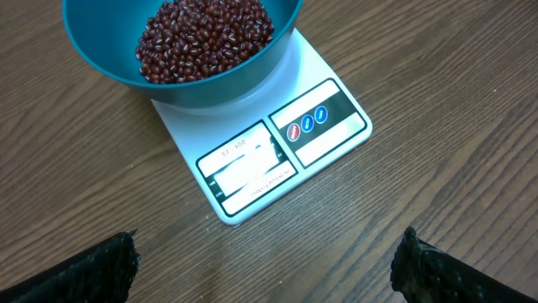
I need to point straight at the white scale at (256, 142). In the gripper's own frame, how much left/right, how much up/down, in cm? Left: 1.1 centimeters and down: 2.2 centimeters.
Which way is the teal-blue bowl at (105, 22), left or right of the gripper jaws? Left.
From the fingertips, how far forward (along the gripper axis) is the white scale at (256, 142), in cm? 14.1 centimeters.
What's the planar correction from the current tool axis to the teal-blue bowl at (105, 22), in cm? Left: 12.9 centimeters and up: 7.1 centimeters.
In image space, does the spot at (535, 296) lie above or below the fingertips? Below.
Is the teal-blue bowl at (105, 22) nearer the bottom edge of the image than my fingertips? No.
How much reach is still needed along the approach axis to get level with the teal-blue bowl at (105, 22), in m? 0.165 meters.
